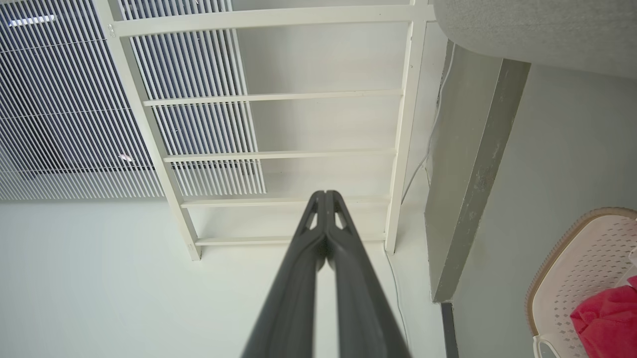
the point at (257, 109) distance to camera (inches):
39.3
foreground pick, the point at (146, 193) vs the point at (557, 91):
point at (557, 91)
depth to the point at (70, 302) (inches):
39.8
the point at (414, 247) compared to the point at (132, 24), nearer:
point at (132, 24)
est. distance the point at (112, 160) to the point at (557, 91) (inches):
59.8
the point at (112, 160) z distance from camera (inches):
41.1
